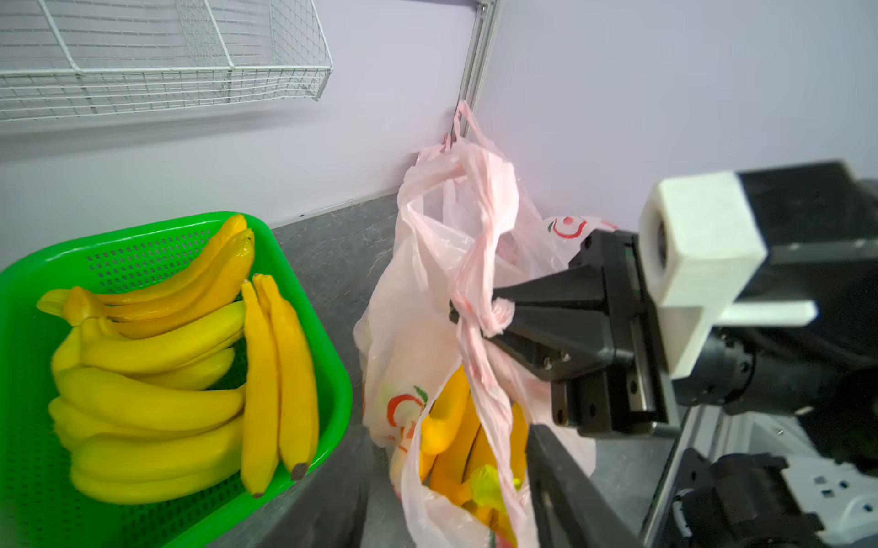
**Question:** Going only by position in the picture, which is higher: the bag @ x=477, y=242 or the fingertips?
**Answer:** The bag @ x=477, y=242 is higher in the picture.

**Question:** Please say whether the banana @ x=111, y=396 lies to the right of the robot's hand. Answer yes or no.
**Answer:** No.

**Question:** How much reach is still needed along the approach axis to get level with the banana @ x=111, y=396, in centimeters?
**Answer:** Depth-wise, along the approach, the banana @ x=111, y=396 lies in front of the fingers by 13.4 centimeters.

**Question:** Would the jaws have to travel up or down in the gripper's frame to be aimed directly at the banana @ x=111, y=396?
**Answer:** In the gripper's own frame, pointing straight at the banana @ x=111, y=396 requires the gripper to move down.

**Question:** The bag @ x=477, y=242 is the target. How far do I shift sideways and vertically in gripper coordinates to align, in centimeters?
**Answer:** To center the bag @ x=477, y=242 on the tool axis, the gripper moves 1.5 centimeters to the right and 3.8 centimeters up.

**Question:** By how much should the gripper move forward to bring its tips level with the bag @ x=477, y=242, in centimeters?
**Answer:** Along where the gripper points, the separation between its tips and the bag @ x=477, y=242 is 6.0 centimeters.

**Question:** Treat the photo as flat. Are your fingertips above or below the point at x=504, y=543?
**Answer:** The fingertips appear above the point at x=504, y=543 in the photo.

